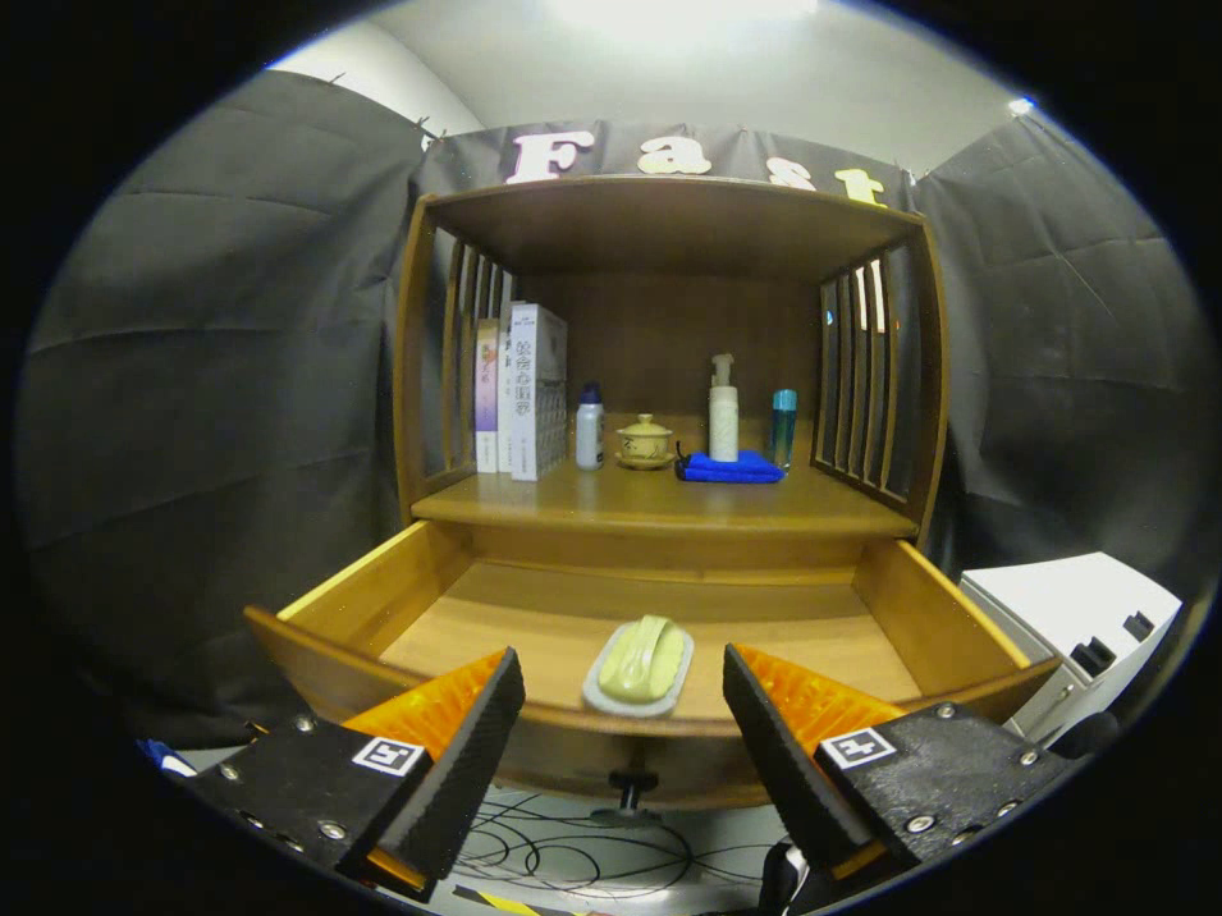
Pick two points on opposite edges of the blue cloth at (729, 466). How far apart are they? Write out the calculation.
Actual size: about 12.8 cm
Opposite edges: (680, 466), (776, 466)
Apparent size = 776 - 680 = 96 px
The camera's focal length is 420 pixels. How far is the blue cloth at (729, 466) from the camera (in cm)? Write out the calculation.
Distance = focal length * actual size / apparent size = 420 * 12.8 / 96 = 56.0 cm
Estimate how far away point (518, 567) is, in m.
0.497
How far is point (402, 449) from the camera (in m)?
0.376
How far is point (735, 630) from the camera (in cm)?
36.9
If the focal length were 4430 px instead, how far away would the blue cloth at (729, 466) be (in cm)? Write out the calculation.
Distance = focal length * actual size / apparent size = 4430 * 12.8 / 96 = 590.7 cm
